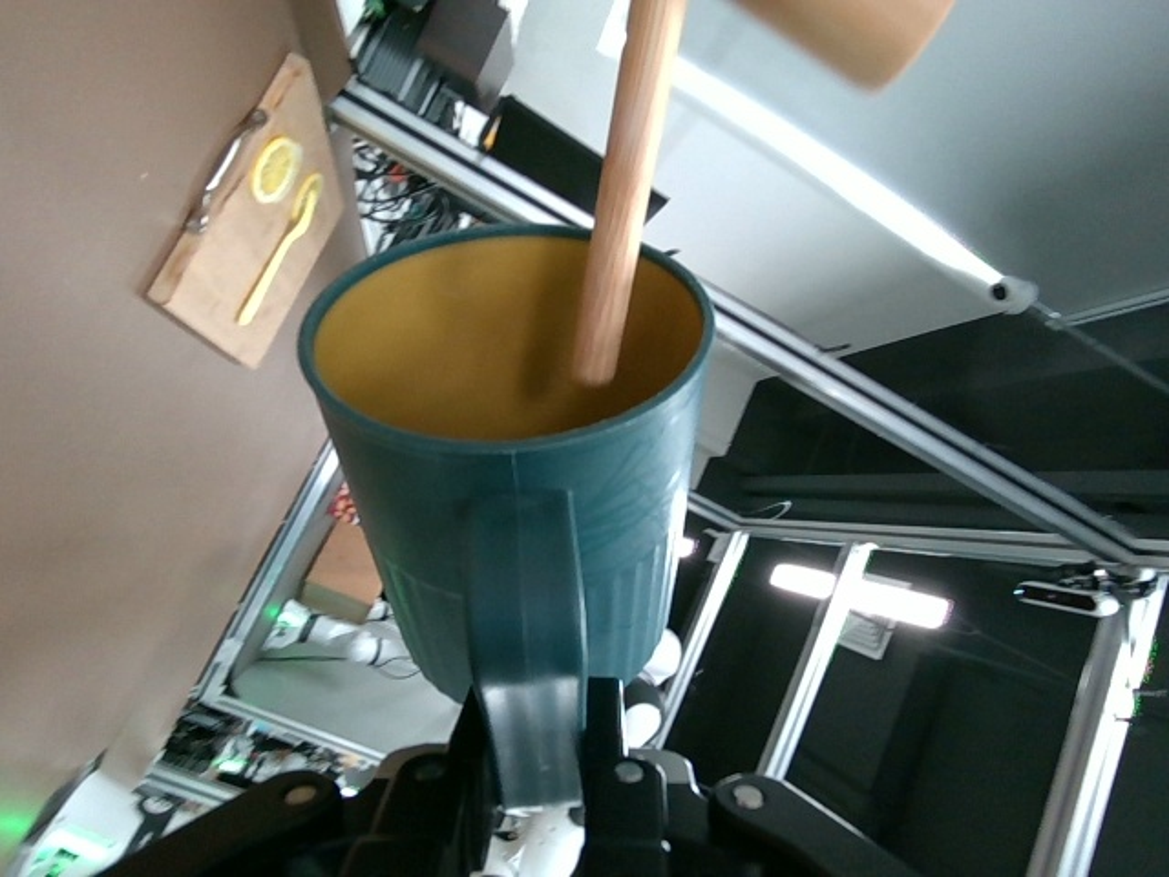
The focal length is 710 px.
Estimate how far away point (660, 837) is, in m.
0.095
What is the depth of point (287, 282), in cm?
82.9
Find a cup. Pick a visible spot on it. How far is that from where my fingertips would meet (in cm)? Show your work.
Where the fingertips would meet: at (545, 714), depth ≈ 16.4 cm
Cup: at (512, 457), depth ≈ 10.9 cm
Ahead = object depth − fingertip depth = 10.9 − 16.4 = -5.5 cm
Right of the fingertips ≈ -0.2 cm
Down from the fingertips ≈ -6.0 cm
Distance = √(ahead² + right² + down²) = √((-5.5)² + (-0.2)² + (-6.0)²) = 8.1 cm
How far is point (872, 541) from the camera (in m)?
1.537
